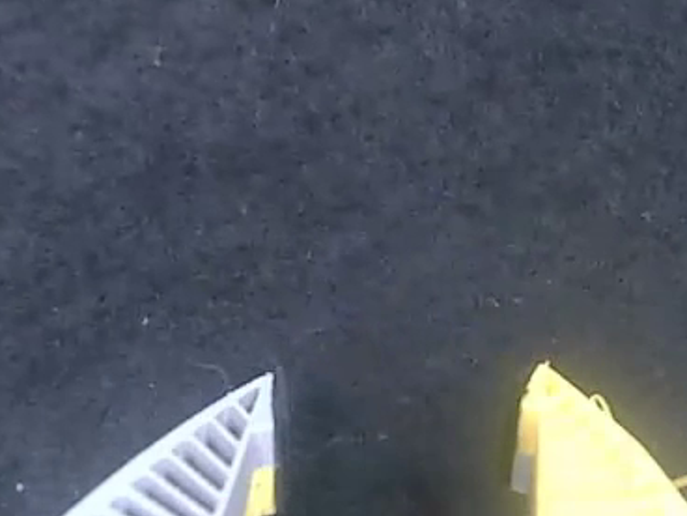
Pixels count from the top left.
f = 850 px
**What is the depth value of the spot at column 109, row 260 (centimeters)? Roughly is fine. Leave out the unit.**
14

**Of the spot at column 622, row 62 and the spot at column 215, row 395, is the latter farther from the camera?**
No

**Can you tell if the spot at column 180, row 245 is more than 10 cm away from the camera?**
Yes

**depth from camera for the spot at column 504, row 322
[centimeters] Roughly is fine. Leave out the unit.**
15

